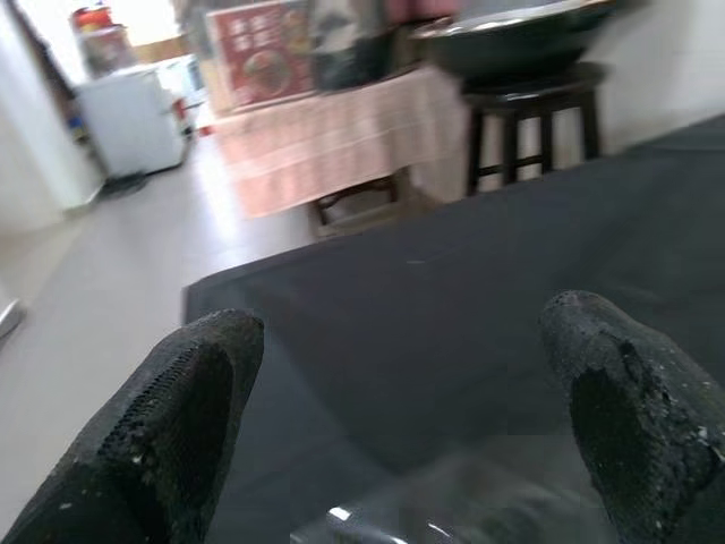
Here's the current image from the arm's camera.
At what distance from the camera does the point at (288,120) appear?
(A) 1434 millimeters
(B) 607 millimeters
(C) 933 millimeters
(C)
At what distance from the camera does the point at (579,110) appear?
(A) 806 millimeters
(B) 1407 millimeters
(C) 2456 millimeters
(A)
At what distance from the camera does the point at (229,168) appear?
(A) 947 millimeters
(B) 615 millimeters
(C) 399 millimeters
(A)
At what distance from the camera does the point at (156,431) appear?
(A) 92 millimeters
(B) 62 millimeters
(B)
